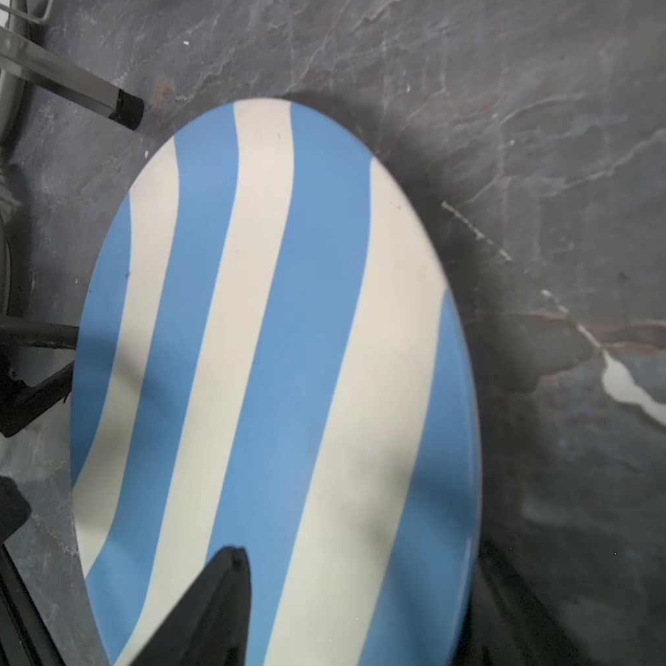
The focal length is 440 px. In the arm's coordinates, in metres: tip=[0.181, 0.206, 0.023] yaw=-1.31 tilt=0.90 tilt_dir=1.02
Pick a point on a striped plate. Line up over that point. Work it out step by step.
Striped plate: at (274, 405)
Where the gripper would land: (381, 548)
Error right in the image: about -0.041 m
Error up in the image: about 0.030 m
Image right, in the arm's axes = (cos(yaw), sin(yaw)) = (cos(-1.31), sin(-1.31)) = (0.258, -0.966)
Image up, in the arm's axes = (-sin(yaw), cos(yaw)) = (0.966, 0.258)
Move = error right * image right + error up * image up = -0.041 * (0.258, -0.966) + 0.030 * (0.966, 0.258) = (0.018, 0.047) m
Goal = tip + move = (0.181, 0.206) + (0.018, 0.047) = (0.199, 0.253) m
Length of the move = sqrt(0.018^2 + 0.047^2) = 0.050 m
Already lined up (within 0.02 m)? 0.050 >= 0.02, so no
